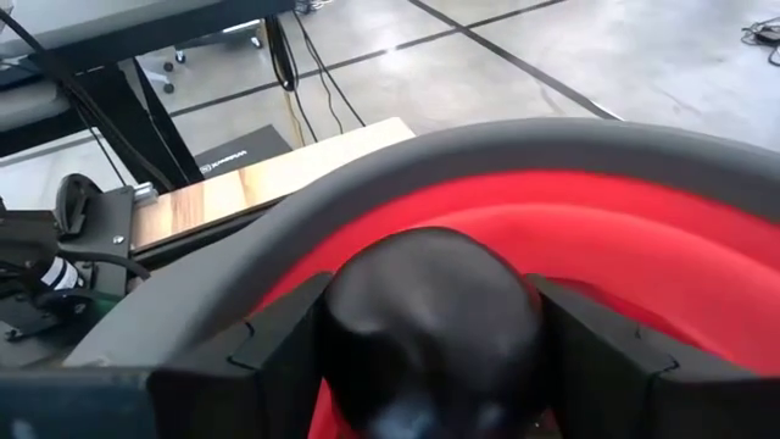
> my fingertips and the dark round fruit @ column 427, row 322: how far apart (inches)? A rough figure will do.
roughly 1 inch
